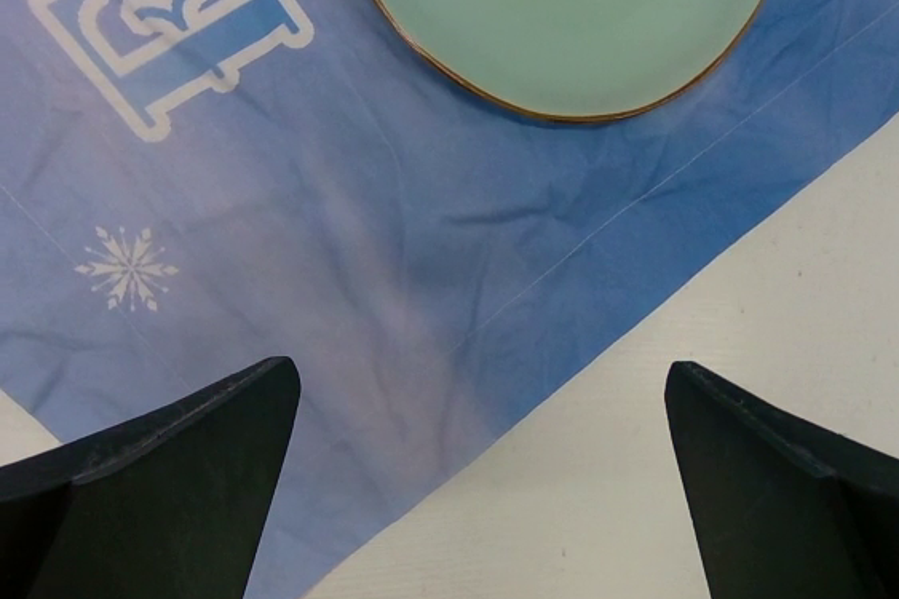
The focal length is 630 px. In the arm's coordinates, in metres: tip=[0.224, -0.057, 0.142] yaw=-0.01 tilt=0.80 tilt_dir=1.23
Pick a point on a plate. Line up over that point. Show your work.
Plate: at (559, 3)
Going straight down, the gripper lands at: (400, 301)
Gap right in the picture ~ 0.067 m
Gap up in the picture ~ 0.125 m
Picture right, in the arm's axes = (cos(yaw), sin(yaw)) = (cos(-0.01), sin(-0.01)) = (1.000, -0.010)
Picture up, in the arm's axes = (-sin(yaw), cos(yaw)) = (0.010, 1.000)
Move = gap right * picture right + gap up * picture up = 0.067 * (1.000, -0.010) + 0.125 * (0.010, 1.000) = (0.068, 0.124) m
New position = tip + move = (0.224, -0.057) + (0.068, 0.124) = (0.292, 0.067) m
Distance to move = sqrt(0.068**2 + 0.124**2) = 0.141 m
Lined up to begin with (within 0.02 m)? 0.141 >= 0.02, so no
